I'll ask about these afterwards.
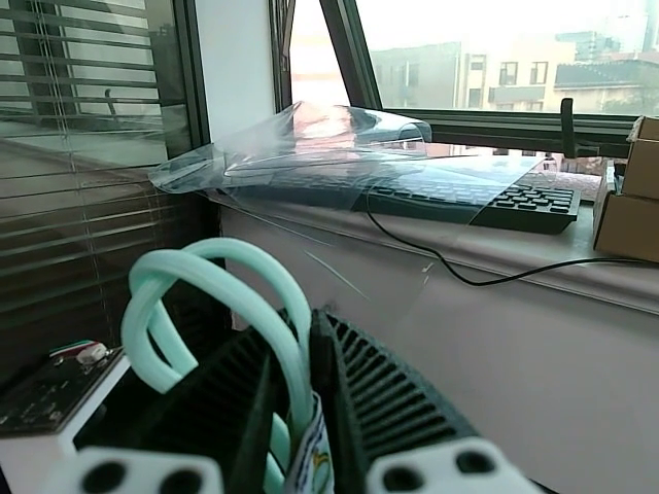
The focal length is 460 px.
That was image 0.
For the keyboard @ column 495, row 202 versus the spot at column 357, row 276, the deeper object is the spot at column 357, row 276.
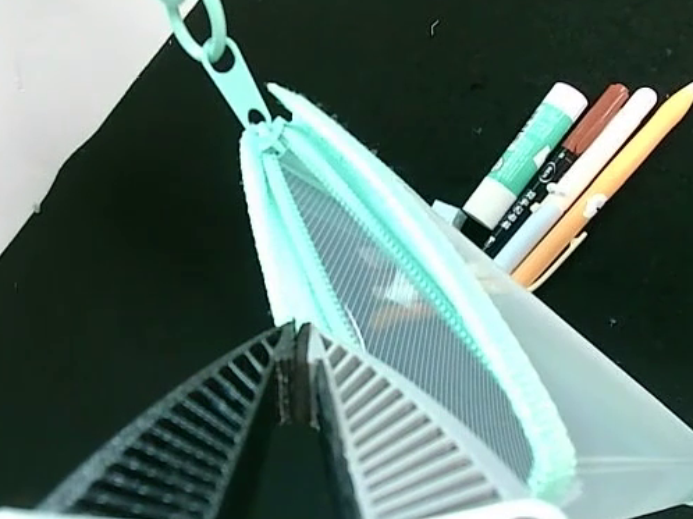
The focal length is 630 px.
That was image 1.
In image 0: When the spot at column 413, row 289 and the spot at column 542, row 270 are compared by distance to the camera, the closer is the spot at column 542, row 270.
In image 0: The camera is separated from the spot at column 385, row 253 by 0.61 metres.
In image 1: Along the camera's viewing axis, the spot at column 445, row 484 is 0.09 metres out.
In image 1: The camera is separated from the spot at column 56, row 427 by 0.42 metres.
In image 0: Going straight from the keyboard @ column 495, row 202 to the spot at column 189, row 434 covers 0.52 metres.
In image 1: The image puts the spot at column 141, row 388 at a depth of 0.39 metres.
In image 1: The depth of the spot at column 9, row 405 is 0.44 metres.
